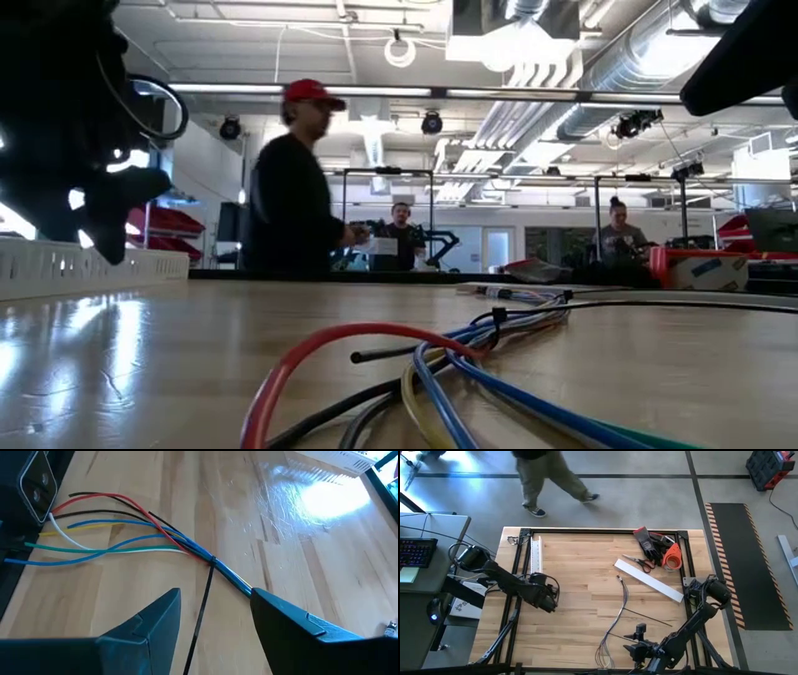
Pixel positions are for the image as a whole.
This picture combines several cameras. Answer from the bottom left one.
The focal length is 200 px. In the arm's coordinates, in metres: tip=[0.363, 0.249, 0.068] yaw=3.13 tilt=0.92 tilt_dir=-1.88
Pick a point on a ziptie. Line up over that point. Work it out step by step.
Ziptie: at (202, 603)
Going straight down, the gripper lands at: (177, 628)
Error right in the image ≈ 0.024 m
Error up in the image ≈ 0.024 m
Image right, in the arm's axes = (cos(yaw), sin(yaw)) = (cos(3.13), sin(3.13)) = (-1.000, 0.012)
Image up, in the arm's axes = (-sin(yaw), cos(yaw)) = (-0.012, -1.000)
Move = error right * image right + error up * image up = 0.024 * (-1.000, 0.012) + 0.024 * (-0.012, -1.000) = (-0.024, -0.024) m
Target = tip + move = (0.363, 0.249) + (-0.024, -0.024) = (0.339, 0.225) m
Length of the move = sqrt((-0.024)^2 + (-0.024)^2) = 0.034 m
Lined up before the move (within 0.02 m)? 0.034 >= 0.02, so no
